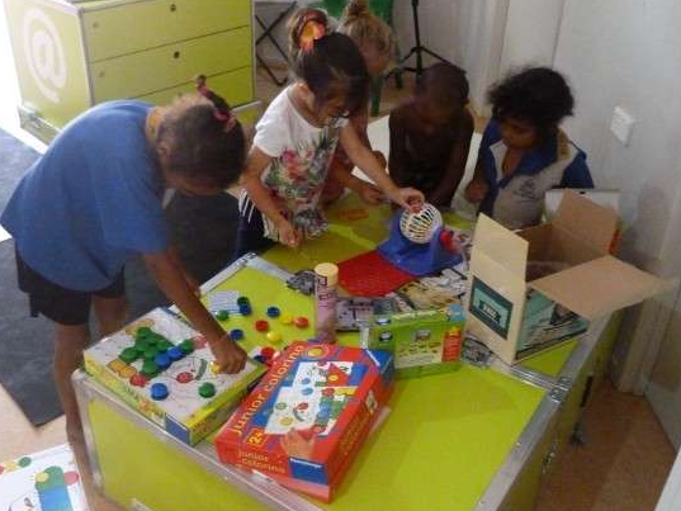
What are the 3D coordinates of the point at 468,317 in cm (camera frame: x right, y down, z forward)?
(27, 13, 157)

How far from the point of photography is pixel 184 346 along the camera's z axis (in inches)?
54.0

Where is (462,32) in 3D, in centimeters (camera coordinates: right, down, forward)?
(62, -114, 380)

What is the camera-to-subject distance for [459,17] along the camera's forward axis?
379 centimetres

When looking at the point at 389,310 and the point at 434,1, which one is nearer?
the point at 389,310

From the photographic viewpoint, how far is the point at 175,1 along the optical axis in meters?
2.80

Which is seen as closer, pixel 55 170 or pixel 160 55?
pixel 55 170

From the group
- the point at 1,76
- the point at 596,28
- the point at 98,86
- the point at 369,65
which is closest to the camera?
the point at 369,65

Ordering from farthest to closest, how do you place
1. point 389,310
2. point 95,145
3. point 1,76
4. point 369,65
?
point 1,76 > point 369,65 > point 389,310 > point 95,145

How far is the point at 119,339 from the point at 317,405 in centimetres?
44

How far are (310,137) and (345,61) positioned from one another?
0.25 m

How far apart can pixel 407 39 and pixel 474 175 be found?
2255mm

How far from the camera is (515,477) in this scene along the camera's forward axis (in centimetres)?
126

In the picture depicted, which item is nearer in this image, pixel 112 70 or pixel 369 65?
pixel 369 65

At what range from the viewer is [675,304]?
185cm

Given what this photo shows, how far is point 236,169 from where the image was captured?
4.08 ft

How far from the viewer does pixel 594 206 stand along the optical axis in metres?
1.61

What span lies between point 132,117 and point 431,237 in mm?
768

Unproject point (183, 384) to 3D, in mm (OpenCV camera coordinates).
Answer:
(-283, 233, 1303)

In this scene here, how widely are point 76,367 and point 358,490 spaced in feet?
2.68

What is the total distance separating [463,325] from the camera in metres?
1.43

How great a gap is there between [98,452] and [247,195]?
0.70 meters

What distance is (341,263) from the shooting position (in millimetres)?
1803
